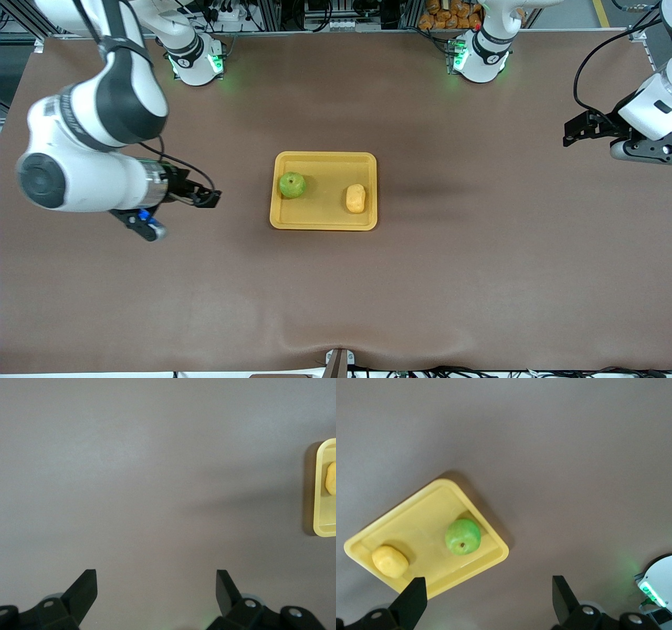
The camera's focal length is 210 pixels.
Input: Identify whether the tray seen at column 425, row 518 is left or right of the gripper in the image.
A: left
B: right
Output: A
Input: Along the approach axis only, how far from the fingertips to the tray seen at column 425, row 518?
A: 69.0cm
B: 48.8cm
C: 34.6cm
Output: C
